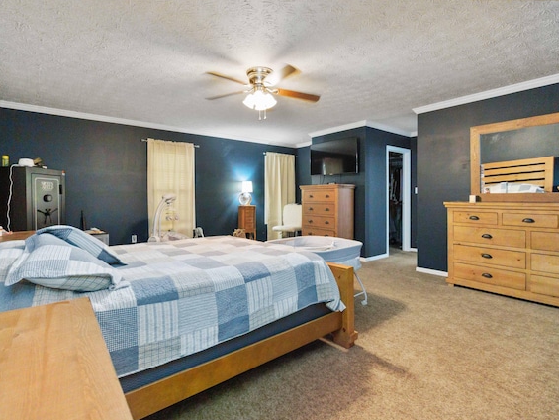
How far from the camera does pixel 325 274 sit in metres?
2.04

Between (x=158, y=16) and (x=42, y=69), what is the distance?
1.65 meters

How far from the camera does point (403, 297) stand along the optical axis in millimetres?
3225

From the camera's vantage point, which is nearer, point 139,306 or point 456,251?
point 139,306

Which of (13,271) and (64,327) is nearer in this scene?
(64,327)

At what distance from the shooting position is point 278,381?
5.77 feet

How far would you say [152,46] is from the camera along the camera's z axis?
2450mm

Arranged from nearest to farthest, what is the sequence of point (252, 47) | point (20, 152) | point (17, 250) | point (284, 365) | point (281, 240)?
point (17, 250)
point (284, 365)
point (252, 47)
point (281, 240)
point (20, 152)

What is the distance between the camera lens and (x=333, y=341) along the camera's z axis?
7.33 feet

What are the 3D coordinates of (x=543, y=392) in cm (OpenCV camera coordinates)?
(145, 101, 165)

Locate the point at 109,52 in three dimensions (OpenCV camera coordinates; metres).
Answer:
(-1.46, -1.35, 2.53)

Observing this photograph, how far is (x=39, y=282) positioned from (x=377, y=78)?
3.29 meters

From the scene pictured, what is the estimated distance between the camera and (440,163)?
416cm

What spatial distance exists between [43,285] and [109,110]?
372 cm

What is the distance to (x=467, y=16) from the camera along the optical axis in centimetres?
211

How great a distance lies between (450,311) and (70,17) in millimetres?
3909

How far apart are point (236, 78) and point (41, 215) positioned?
2750 millimetres

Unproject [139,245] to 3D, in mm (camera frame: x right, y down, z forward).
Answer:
(-1244, 314, 2639)

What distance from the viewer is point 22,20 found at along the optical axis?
208 centimetres

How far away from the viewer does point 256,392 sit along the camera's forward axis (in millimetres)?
1661

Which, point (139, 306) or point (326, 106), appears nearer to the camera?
point (139, 306)

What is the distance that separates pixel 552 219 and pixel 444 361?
6.57 feet

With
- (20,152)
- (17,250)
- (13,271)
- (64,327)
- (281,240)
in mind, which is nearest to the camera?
(64,327)
